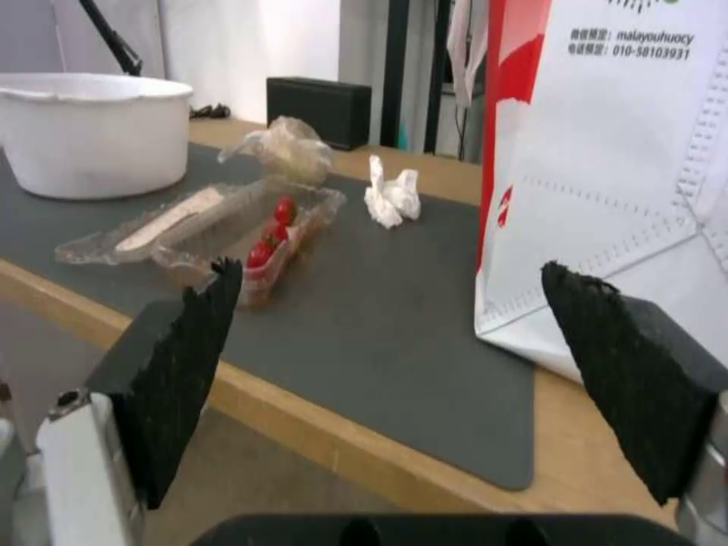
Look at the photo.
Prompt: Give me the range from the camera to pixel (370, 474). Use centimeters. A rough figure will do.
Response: around 21 cm

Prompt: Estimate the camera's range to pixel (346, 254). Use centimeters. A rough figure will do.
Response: around 38 cm

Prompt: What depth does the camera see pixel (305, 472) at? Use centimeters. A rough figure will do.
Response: around 116 cm

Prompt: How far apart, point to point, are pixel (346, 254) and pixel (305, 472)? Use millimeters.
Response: around 932 mm

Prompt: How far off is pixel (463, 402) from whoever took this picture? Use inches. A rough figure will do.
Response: around 9 in

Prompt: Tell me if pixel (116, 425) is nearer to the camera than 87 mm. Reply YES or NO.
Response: YES

